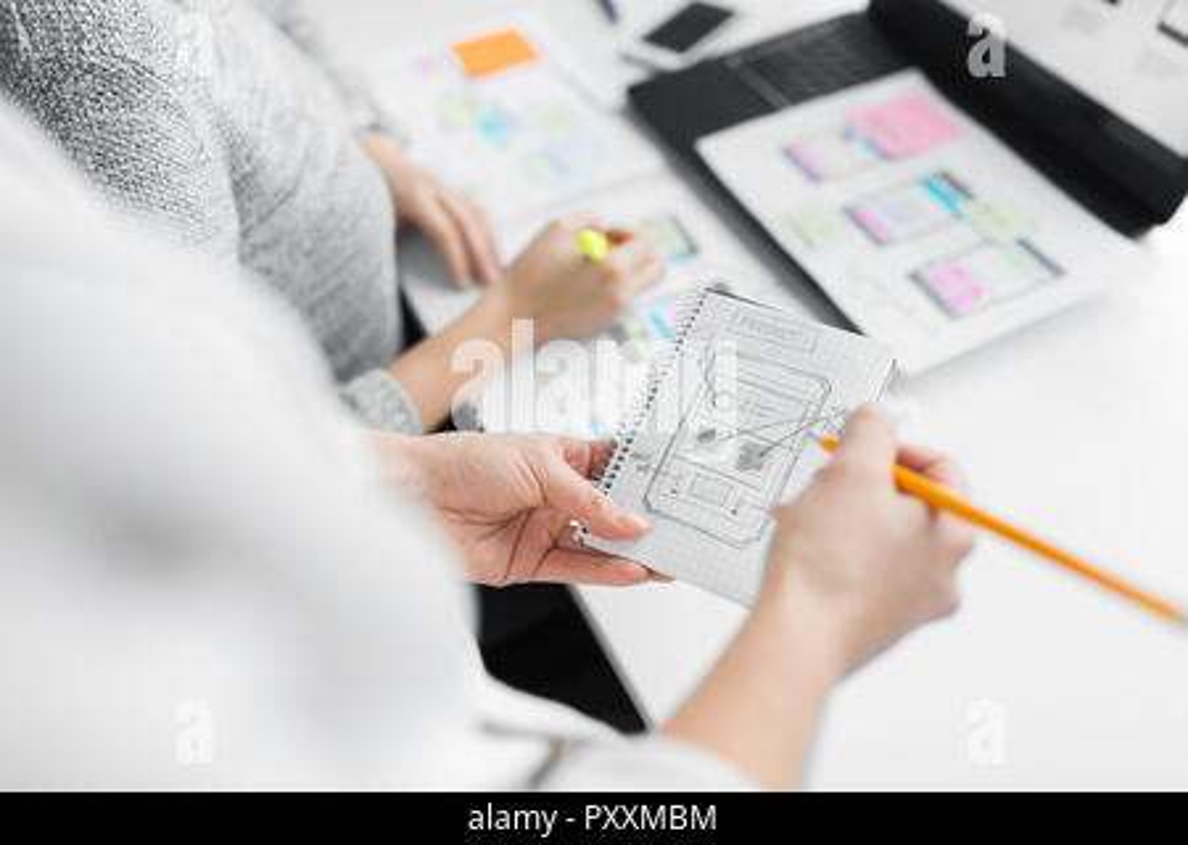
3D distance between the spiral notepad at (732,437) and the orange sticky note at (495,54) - 45 centimetres
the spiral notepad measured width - 10 centimetres
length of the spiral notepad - 15 centimetres
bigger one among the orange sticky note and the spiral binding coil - The spiral binding coil
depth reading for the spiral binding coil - 65 centimetres
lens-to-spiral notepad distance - 62 centimetres
